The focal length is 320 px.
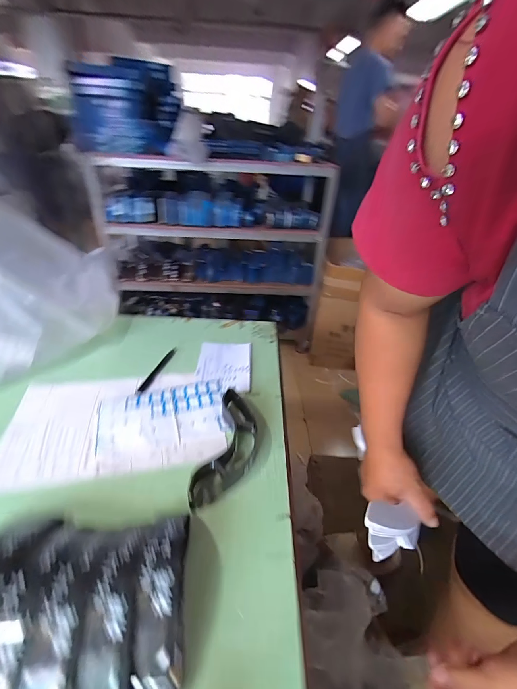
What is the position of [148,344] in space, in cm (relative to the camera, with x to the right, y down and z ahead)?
(-24.0, 0.0, 69.1)

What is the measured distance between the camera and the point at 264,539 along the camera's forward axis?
36.7 centimetres

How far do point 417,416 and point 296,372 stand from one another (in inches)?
49.68

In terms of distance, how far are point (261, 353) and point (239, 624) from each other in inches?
17.52

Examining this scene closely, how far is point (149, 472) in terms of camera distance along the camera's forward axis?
1.408 feet

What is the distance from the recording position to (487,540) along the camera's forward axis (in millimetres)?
452

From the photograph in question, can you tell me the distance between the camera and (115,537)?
348mm

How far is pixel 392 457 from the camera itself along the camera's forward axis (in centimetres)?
41.9

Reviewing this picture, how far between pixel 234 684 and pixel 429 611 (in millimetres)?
693

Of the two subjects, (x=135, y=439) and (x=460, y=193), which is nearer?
(x=460, y=193)

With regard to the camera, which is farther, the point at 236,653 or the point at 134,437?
the point at 134,437

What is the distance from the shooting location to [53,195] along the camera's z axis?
5.546 feet

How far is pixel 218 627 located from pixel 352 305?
1.490 meters

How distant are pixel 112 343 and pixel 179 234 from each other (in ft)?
3.432

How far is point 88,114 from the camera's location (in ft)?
4.266

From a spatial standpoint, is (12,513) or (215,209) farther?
(215,209)

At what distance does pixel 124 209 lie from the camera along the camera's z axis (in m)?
1.434

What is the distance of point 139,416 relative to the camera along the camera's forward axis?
19.77 inches

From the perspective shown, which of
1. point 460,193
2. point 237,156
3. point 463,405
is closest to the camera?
point 460,193

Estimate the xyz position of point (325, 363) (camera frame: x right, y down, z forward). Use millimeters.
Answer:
(381, 108, 1822)

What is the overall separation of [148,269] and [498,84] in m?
1.705

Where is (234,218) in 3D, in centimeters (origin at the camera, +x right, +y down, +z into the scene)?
(-11.7, -60.5, 152.0)

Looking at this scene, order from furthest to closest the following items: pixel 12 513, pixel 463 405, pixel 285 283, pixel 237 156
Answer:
pixel 285 283
pixel 237 156
pixel 12 513
pixel 463 405
